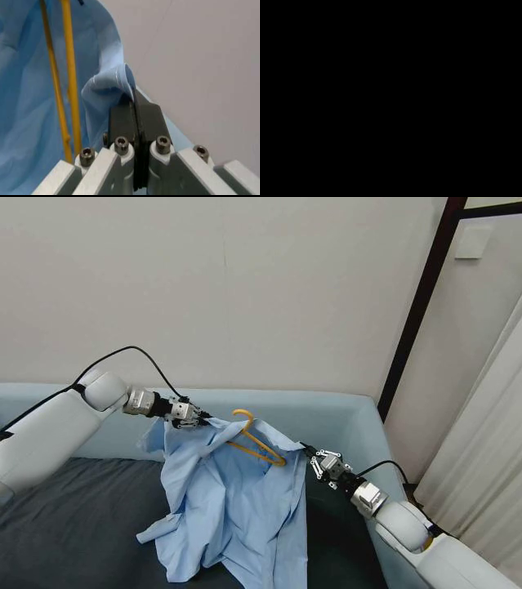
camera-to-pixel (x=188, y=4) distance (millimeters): 592
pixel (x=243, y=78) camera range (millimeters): 517
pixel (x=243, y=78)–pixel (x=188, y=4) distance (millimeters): 242
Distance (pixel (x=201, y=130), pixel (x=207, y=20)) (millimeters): 260
